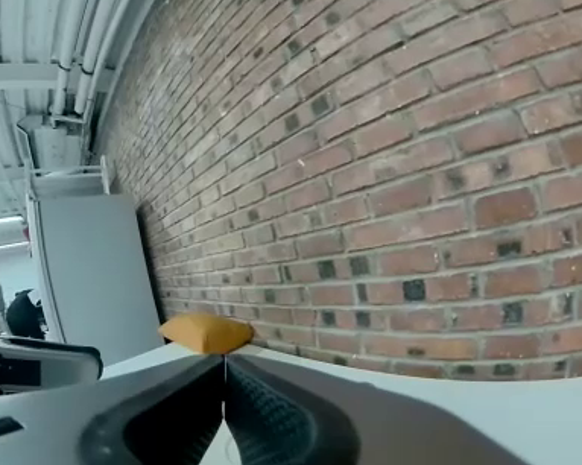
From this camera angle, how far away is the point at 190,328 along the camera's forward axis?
2.123ft

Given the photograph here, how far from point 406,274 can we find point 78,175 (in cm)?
210.7

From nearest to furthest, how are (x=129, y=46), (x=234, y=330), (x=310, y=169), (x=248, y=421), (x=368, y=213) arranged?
(x=248, y=421)
(x=368, y=213)
(x=310, y=169)
(x=234, y=330)
(x=129, y=46)

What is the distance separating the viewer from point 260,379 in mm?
80

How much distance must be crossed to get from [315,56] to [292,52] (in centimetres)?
6.9

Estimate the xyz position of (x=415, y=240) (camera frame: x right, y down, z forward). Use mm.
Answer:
(232, 13, 427)

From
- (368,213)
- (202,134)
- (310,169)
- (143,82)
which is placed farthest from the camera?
(143,82)

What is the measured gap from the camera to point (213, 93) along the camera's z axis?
2.217 feet

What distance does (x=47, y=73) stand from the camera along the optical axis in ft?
3.221

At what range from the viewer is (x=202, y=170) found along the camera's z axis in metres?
0.760

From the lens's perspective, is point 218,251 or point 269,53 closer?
point 269,53

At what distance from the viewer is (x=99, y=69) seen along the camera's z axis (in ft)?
3.368

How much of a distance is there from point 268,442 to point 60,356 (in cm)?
16.6

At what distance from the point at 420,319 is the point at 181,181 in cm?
90.2

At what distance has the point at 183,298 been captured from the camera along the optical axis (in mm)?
990

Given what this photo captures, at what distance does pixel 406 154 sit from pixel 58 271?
51.29 inches

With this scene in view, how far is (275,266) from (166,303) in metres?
0.883

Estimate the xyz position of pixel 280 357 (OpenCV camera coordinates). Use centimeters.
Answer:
(-1.5, 35.1, 60.0)

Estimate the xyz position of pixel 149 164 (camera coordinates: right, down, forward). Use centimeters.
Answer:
(-72.1, -37.7, 102.9)

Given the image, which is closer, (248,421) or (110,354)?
(248,421)

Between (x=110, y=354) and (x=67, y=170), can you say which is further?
(x=67, y=170)

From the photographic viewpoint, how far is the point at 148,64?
92.6 centimetres

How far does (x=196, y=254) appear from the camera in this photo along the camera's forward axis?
2.809 ft
